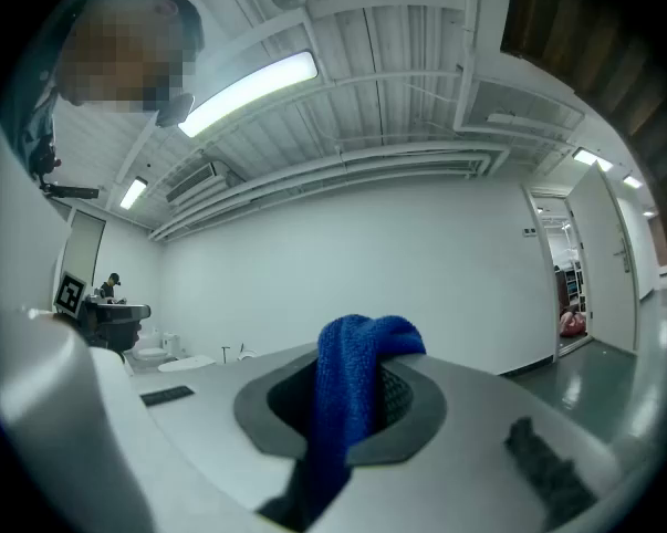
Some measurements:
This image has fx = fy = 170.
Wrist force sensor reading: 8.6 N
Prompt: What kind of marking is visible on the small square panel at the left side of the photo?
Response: A black-and-white geometric marker

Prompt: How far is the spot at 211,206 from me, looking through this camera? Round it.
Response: 2.0 m

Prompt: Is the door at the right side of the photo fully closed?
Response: No, it is open.

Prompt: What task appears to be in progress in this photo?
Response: A gripper appears to be handling a blue cloth, possibly for cleaning.

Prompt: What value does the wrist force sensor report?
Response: 8.6 N

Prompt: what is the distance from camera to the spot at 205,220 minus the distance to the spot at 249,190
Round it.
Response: 0.6 m

